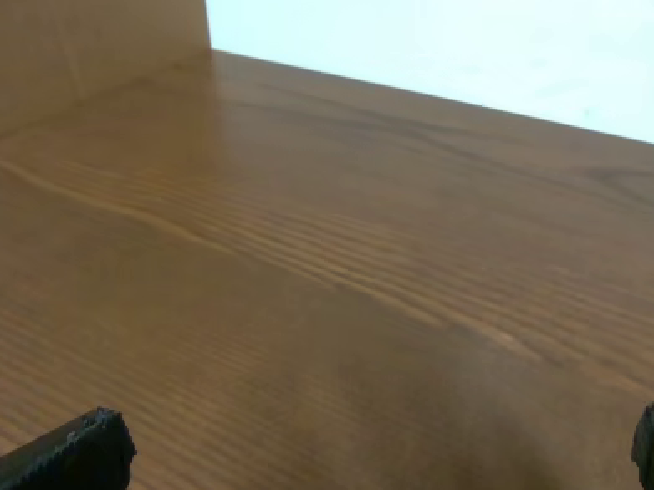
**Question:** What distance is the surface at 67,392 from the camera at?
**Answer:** 30.0 cm

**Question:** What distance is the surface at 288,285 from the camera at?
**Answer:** 36.7 cm

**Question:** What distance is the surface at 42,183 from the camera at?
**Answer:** 47.2 cm

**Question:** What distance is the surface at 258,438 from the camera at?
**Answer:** 27.4 cm

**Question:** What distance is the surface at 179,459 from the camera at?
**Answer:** 26.6 cm

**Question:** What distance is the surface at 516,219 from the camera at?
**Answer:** 42.3 cm

